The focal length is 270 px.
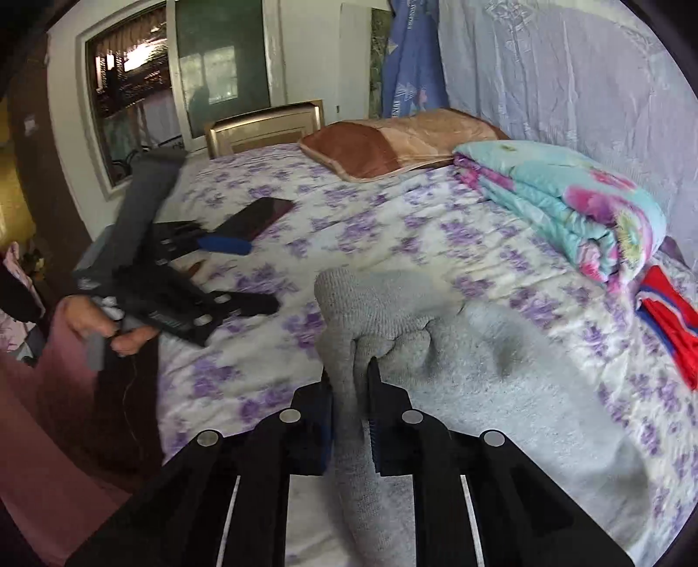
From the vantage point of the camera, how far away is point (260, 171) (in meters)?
0.579

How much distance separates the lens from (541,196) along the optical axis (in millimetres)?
350

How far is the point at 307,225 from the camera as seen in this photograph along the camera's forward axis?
400 mm

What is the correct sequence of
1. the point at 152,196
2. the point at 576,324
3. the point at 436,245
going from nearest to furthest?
the point at 152,196 → the point at 576,324 → the point at 436,245

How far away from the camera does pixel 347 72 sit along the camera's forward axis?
113.9 cm

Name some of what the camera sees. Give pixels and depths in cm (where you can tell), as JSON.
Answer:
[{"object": "window", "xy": [175, 87]}, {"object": "floral bedspread", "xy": [349, 210], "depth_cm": 42.3}, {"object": "grey pants", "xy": [458, 393]}]

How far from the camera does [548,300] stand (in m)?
0.265

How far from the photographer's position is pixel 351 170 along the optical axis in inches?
20.90

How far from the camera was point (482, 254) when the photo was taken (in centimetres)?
33.3

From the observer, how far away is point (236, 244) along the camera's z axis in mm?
258

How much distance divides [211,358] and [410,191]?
0.407 m

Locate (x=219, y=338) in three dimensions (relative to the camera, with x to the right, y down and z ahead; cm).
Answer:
(-13.3, 4.1, 24.6)

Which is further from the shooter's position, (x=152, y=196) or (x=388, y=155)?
(x=388, y=155)

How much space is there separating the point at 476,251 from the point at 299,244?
244 mm

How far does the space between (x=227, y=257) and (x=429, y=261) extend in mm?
272

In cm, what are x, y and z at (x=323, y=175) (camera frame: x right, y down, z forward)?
(-6.0, -27.0, 54.9)

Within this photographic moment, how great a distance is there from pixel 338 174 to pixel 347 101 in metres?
1.160

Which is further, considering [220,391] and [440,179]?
[440,179]
